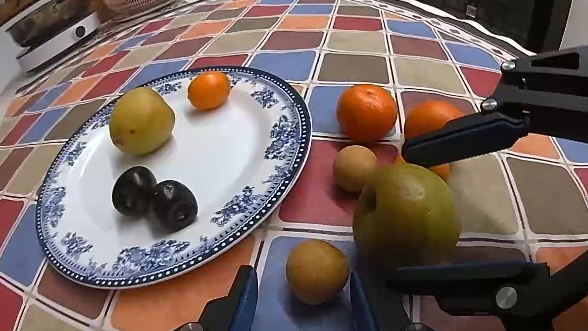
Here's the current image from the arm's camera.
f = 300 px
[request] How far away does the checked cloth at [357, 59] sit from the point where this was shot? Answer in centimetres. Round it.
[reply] 29
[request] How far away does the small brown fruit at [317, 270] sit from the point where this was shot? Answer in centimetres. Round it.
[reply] 12
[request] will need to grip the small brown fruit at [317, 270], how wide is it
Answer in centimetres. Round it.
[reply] 3
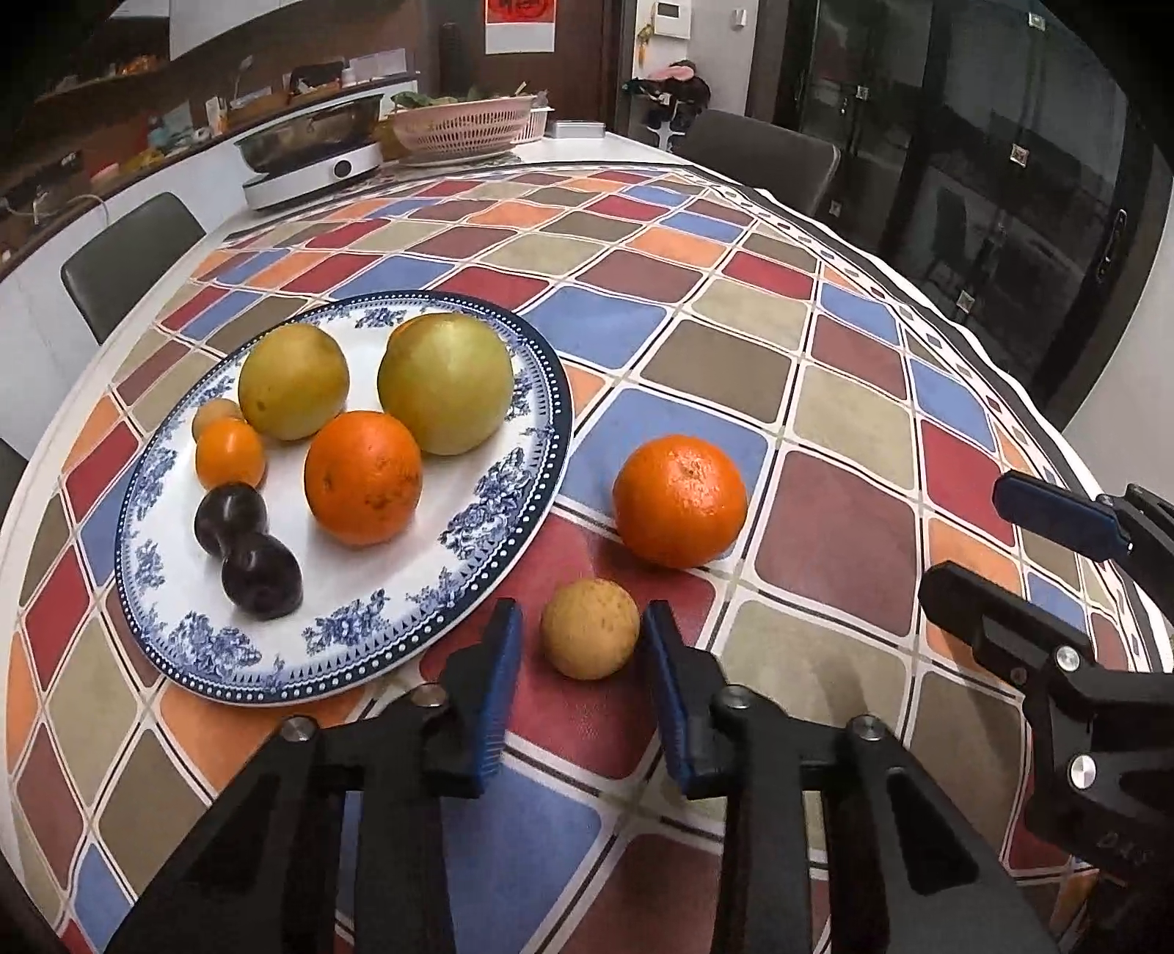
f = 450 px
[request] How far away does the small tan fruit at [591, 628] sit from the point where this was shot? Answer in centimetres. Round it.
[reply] 11
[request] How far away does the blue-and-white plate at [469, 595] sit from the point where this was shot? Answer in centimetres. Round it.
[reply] 12
